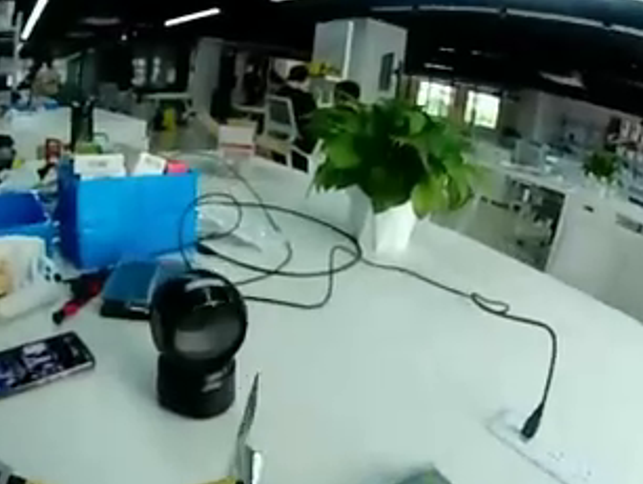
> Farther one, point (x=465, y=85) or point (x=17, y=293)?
Point (x=465, y=85).
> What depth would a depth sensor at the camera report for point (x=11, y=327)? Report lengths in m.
0.462 metres.
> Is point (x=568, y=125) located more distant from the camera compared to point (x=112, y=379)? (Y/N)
Y.
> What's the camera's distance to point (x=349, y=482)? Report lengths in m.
0.353 metres.
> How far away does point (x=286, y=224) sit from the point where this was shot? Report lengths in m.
1.016 metres.
